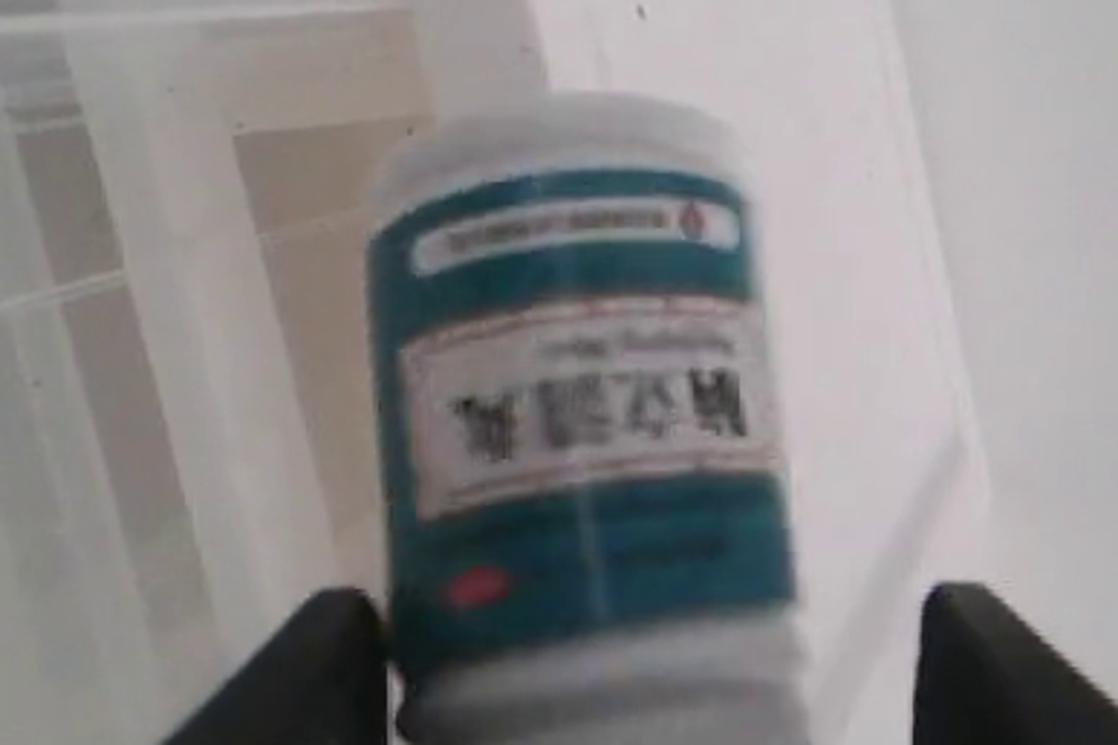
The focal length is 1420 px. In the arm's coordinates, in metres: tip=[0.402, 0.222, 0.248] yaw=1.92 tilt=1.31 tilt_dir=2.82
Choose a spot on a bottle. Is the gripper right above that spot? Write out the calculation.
Bottle: at (587, 558)
Going straight down, the gripper lands at: (659, 686)
Offset right in the image ≈ -0.017 m
Offset up in the image ≈ 0.005 m
Image right, in the arm's axes = (cos(yaw), sin(yaw)) = (cos(1.92), sin(1.92)) = (-0.342, 0.940)
Image up, in the arm's axes = (-sin(yaw), cos(yaw)) = (-0.940, -0.342)
Move = offset right × image right + offset up × image up = -0.017 × (-0.342, 0.940) + 0.005 × (-0.940, -0.342) = (0.001, -0.018) m
Target = tip + move = (0.402, 0.222) + (0.001, -0.018) = (0.403, 0.204) m
Distance to move = √(0.001² + (-0.018)²) = 0.018 m
Lined up (within 0.02 m)? 0.018 < 0.02, so yes
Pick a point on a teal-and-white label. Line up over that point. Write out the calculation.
Teal-and-white label: at (582, 394)
Going straight down, the gripper lands at: (659, 686)
Offset right in the image ≈ -0.021 m
Offset up in the image ≈ 0.017 m
Image right, in the arm's axes = (cos(yaw), sin(yaw)) = (cos(1.92), sin(1.92)) = (-0.342, 0.940)
Image up, in the arm's axes = (-sin(yaw), cos(yaw)) = (-0.940, -0.342)
Move = offset right × image right + offset up × image up = -0.021 × (-0.342, 0.940) + 0.017 × (-0.940, -0.342) = (-0.009, -0.026) m
Target = tip + move = (0.402, 0.222) + (-0.009, -0.026) = (0.393, 0.196) m
Distance to move = √((-0.009)² + (-0.026)²) = 0.028 m
Lined up before the move (within 0.02 m)? 0.028 ≥ 0.02, so no
